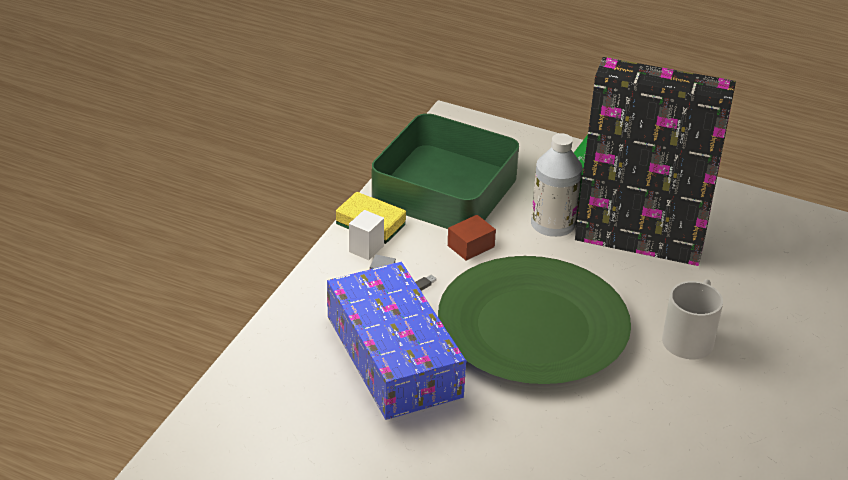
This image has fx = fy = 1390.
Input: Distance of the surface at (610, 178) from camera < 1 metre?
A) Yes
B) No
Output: B) No
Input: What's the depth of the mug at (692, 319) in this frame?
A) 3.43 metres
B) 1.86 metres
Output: B) 1.86 metres
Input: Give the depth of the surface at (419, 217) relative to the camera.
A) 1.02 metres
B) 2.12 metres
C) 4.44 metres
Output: B) 2.12 metres
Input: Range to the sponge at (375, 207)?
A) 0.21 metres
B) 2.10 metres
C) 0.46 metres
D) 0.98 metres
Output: B) 2.10 metres
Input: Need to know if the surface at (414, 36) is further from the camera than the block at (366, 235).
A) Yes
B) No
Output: A) Yes
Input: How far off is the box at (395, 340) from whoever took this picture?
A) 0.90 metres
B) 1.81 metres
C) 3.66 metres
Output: B) 1.81 metres
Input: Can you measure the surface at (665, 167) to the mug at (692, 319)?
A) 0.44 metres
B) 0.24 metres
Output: B) 0.24 metres
